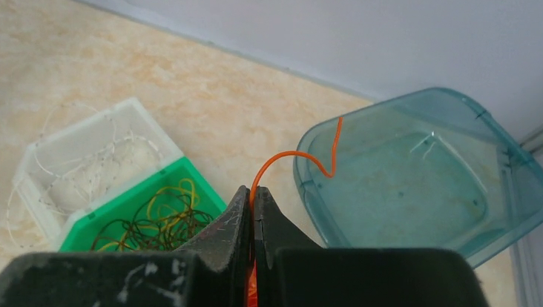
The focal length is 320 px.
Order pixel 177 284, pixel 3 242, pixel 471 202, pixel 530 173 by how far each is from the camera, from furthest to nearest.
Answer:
pixel 471 202
pixel 530 173
pixel 3 242
pixel 177 284

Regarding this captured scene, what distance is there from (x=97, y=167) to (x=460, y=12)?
57.9 cm

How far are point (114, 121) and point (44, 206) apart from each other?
133 millimetres

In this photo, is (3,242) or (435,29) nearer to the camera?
(3,242)

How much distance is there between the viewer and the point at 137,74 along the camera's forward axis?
1.821 feet

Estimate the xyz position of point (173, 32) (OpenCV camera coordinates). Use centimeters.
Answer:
(-19.4, -24.0, 62.7)

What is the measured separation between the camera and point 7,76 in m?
0.51

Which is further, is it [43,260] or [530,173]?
[530,173]

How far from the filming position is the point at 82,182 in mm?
433

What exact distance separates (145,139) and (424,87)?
1.632ft

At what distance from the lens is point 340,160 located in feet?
1.75

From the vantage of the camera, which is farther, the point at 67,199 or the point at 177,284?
the point at 67,199

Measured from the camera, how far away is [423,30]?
51.5cm

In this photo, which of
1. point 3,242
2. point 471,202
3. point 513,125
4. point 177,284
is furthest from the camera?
point 513,125

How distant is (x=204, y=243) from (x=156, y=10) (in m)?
0.67

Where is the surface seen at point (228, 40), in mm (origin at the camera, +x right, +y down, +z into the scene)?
(-86, -226, 634)

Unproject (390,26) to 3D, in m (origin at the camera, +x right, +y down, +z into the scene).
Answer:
(0.195, -0.209, 0.526)

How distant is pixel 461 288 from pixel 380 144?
56.3cm

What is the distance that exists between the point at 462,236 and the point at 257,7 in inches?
19.91

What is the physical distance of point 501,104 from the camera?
1.911 feet

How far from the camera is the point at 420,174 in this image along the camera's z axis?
549 mm

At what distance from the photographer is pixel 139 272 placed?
0.105 ft

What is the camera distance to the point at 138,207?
0.38 meters
